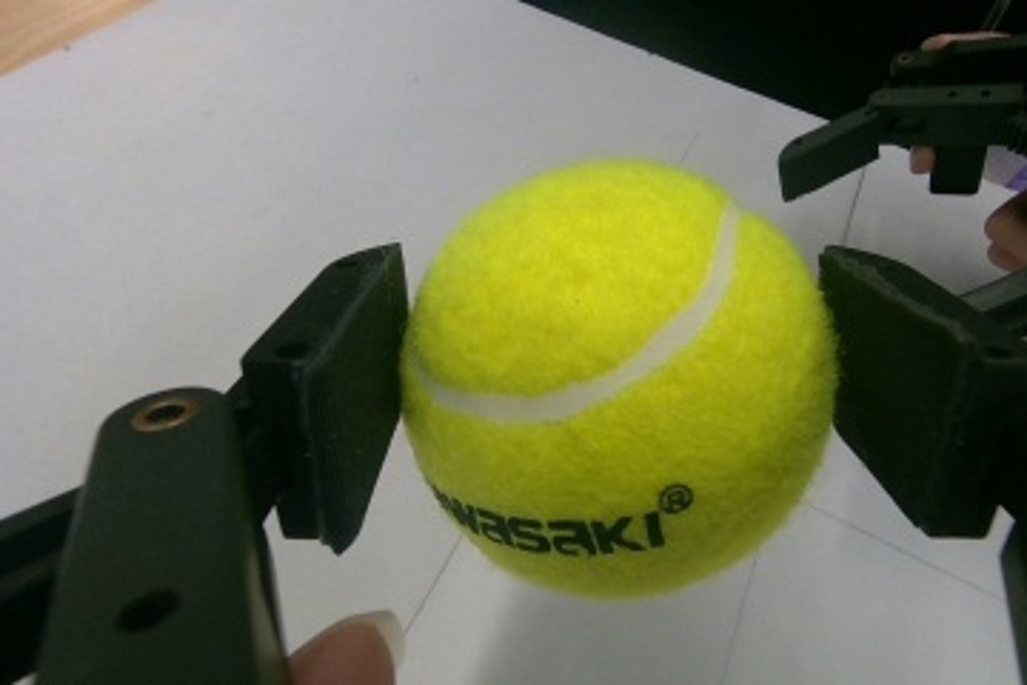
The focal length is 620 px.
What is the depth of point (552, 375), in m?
0.065
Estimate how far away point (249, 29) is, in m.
0.343
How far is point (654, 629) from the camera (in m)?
0.196
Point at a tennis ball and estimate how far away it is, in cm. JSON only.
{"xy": [617, 349], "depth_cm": 6.4}
